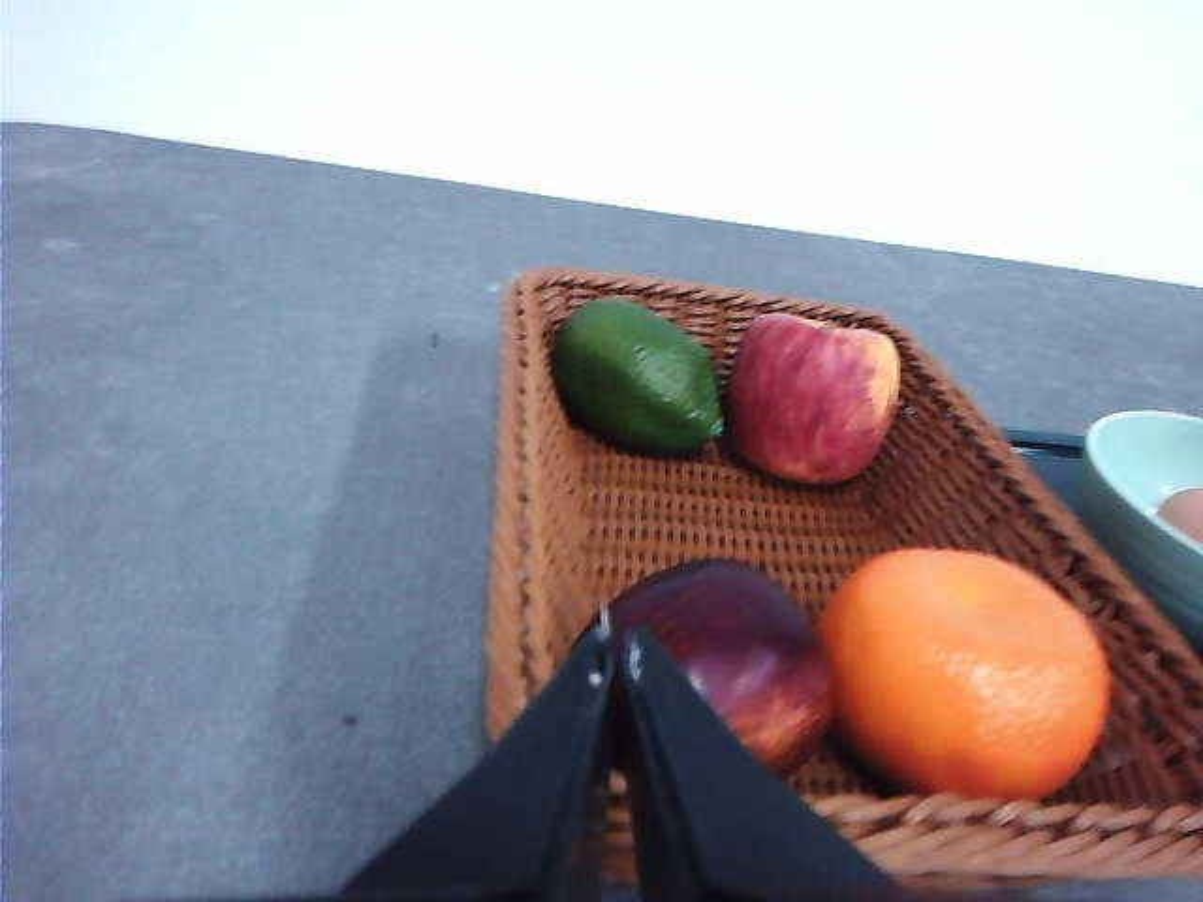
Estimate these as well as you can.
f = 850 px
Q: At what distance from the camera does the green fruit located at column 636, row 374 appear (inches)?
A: Roughly 13.7 in.
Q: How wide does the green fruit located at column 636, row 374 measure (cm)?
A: Roughly 5.8 cm.
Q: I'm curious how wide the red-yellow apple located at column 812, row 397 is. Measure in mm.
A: Roughly 69 mm.
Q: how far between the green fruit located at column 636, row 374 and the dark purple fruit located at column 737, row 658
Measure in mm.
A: Roughly 167 mm.
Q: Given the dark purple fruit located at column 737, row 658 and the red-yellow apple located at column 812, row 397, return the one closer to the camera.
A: The dark purple fruit.
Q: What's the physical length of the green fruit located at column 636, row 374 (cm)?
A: Roughly 8.3 cm.
